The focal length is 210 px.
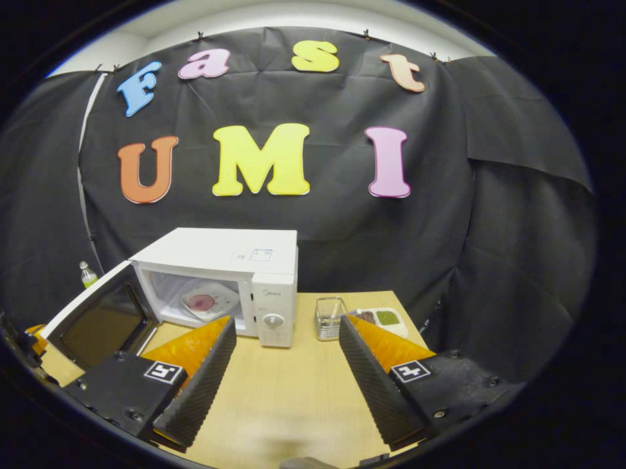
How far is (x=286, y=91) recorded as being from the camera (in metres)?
0.608

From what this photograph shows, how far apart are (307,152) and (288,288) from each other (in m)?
0.550

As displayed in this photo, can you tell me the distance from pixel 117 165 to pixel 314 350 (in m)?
1.089

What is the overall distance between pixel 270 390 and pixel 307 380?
8.6 centimetres

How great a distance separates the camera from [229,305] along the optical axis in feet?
1.690

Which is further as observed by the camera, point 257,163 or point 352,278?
point 352,278

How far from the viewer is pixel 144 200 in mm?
632

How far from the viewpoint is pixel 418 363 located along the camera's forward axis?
71 mm

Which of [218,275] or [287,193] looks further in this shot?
[287,193]

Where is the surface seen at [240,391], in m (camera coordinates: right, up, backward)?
(-0.136, -0.381, -0.302)

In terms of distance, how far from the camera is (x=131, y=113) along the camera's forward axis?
1.539 feet

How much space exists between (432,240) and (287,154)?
0.709 m

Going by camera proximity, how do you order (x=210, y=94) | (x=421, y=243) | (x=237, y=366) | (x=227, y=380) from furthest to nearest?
(x=421, y=243) > (x=210, y=94) > (x=237, y=366) > (x=227, y=380)

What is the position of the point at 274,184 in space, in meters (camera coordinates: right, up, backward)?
(-0.135, 0.205, -0.722)

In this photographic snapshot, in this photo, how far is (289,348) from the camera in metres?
0.455

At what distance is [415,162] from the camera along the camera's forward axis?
700 mm

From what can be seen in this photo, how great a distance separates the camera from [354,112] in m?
0.648

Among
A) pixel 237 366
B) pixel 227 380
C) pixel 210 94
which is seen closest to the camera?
pixel 227 380

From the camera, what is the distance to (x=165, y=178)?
62.7 cm

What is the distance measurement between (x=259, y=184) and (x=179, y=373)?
731mm

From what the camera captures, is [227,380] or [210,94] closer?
[227,380]

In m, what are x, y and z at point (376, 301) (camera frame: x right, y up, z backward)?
(0.229, -0.261, -0.669)

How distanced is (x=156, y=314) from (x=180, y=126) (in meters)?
0.751
